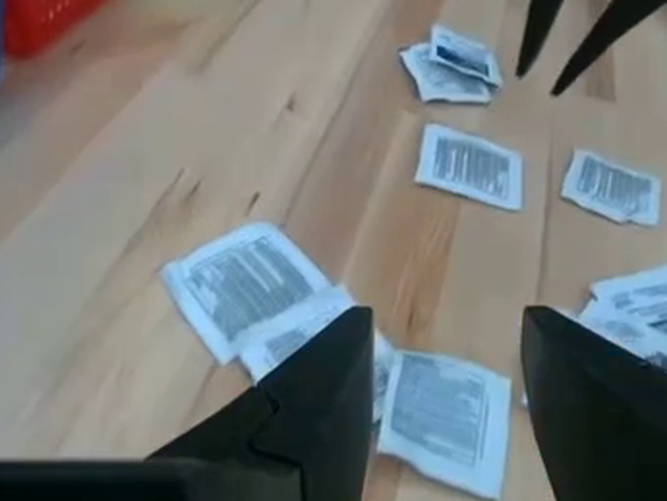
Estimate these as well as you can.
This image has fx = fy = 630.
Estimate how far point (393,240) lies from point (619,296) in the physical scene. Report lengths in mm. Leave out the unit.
108

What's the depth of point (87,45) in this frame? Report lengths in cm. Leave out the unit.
34.7

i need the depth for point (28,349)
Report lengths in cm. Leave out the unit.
23.1

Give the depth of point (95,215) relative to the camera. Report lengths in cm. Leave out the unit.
27.3

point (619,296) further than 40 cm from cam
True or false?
false

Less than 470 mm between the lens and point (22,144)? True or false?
true

